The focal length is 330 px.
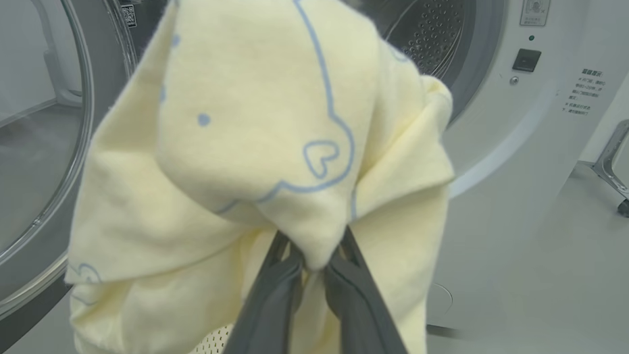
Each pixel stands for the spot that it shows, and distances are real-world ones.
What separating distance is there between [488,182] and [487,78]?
0.128 metres

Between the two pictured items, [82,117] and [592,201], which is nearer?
[82,117]

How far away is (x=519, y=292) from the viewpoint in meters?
0.693

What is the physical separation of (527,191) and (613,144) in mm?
989

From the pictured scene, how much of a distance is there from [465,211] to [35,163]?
0.482 m

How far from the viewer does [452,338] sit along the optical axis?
0.599 metres

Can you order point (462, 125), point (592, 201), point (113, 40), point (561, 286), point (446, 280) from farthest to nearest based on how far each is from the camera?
point (592, 201) > point (561, 286) > point (446, 280) > point (462, 125) > point (113, 40)

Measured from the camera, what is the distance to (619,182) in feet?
3.391

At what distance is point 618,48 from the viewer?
12.15 inches

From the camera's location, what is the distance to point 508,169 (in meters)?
0.397

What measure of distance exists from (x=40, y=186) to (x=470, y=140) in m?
0.459

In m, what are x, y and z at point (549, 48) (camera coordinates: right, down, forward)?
(0.239, -0.130, 0.332)

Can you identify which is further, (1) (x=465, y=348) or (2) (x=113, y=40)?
(1) (x=465, y=348)

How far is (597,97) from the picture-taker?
337 millimetres

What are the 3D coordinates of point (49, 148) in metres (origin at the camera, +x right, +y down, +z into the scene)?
(-0.248, -0.026, 0.304)

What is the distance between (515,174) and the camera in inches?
15.75

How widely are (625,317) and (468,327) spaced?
0.359m

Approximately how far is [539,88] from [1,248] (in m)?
0.537

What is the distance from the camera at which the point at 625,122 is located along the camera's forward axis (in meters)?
1.050

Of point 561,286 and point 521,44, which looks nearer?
point 521,44

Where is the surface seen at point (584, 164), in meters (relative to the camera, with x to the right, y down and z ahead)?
(0.936, -0.043, 1.134)

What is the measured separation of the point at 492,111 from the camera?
0.380m

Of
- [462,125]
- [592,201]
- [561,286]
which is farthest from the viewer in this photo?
[592,201]
